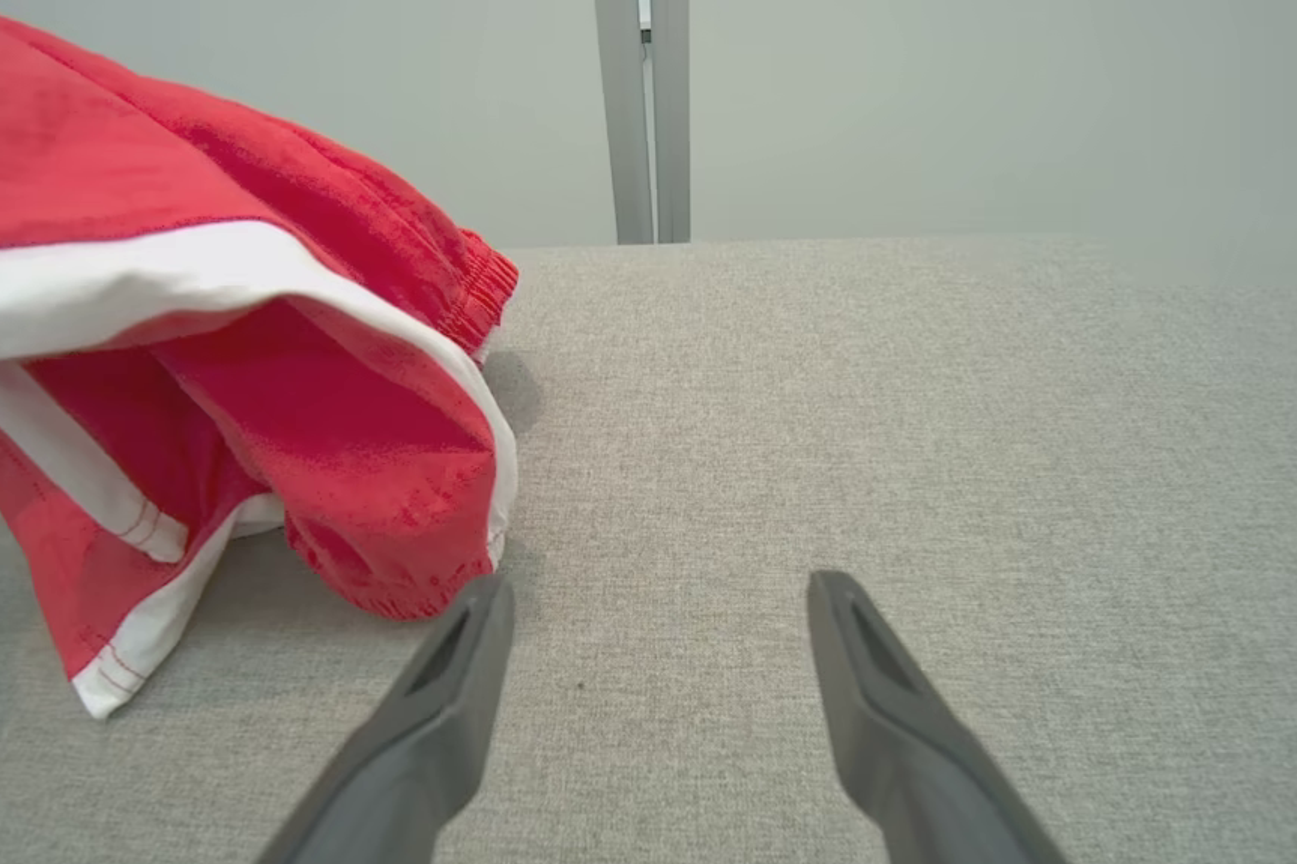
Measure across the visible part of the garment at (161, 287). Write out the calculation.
Real size ≈ 16.5 cm
Edge pixels: (42, 609), (231, 102)
Apparent size = √((231 - 42)² + (609 - 102)²) = 541 px
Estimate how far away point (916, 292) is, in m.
0.37
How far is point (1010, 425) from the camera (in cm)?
28.6
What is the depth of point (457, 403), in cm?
18.8
